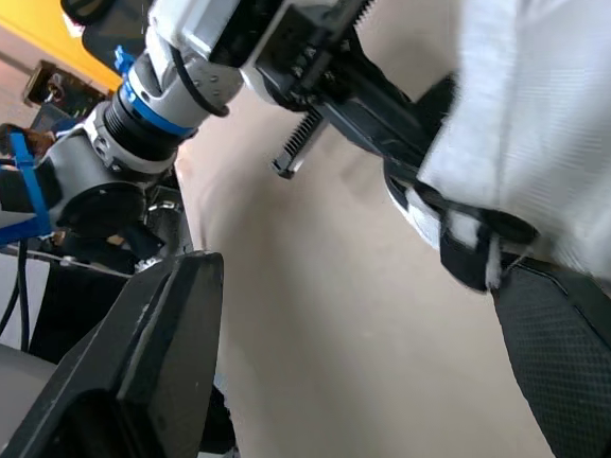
<question>closer to camera: pixel (69, 194) or the strap located at (493, 261)? Reply in plain English.</question>
<answer>Should be the strap located at (493, 261).</answer>
<question>how far pixel (284, 165) from the strap located at (493, 261)
Answer in m. Reply in plain English.</question>
<answer>Just about 0.161 m.</answer>
<question>What's the camera's distance to pixel (329, 452)? Answer in m. Reply in plain English.</question>
<answer>It's about 0.180 m away.</answer>
<question>Is pixel (209, 16) less than 0.083 m from the camera? Reply YES or NO.</question>
<answer>NO</answer>
<question>Which is closer: pixel (284, 165), pixel (250, 42)? Reply in plain English.</question>
<answer>The closer one is pixel (250, 42).</answer>
